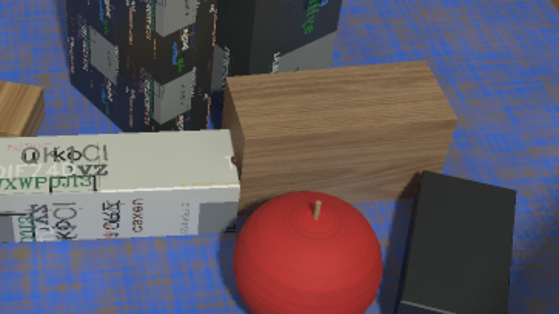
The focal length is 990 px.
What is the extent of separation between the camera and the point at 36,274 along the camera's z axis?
50.4cm

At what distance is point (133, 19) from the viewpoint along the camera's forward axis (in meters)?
0.522

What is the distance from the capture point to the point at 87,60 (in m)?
0.584

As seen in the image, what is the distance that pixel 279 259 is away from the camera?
0.455m

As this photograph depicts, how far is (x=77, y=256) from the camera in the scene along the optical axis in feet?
1.695

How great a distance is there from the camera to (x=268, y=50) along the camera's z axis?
56.9cm

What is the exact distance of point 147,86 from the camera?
1.780ft
